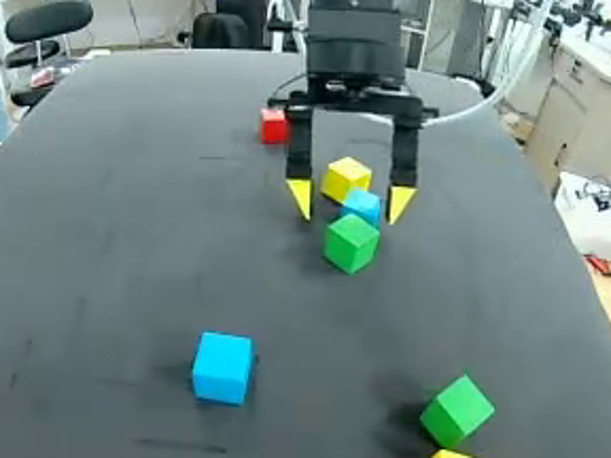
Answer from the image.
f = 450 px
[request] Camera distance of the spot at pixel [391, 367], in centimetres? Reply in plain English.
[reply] In camera coordinates, the spot at pixel [391, 367] has a depth of 28.9 cm.
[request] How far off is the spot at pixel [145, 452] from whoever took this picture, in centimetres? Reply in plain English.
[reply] The distance between the lens and the spot at pixel [145, 452] is 22.2 cm.
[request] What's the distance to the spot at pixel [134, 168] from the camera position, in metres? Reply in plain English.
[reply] The distance from the camera to the spot at pixel [134, 168] is 0.434 m.
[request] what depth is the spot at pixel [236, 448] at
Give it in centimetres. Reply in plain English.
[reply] From where the picture was taken, the spot at pixel [236, 448] is about 23.2 cm away.
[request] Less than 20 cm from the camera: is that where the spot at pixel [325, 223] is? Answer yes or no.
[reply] no
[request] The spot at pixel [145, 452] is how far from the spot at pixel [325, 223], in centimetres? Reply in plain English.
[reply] Taking depth into account, the spot at pixel [325, 223] and the spot at pixel [145, 452] are 24.5 cm apart.
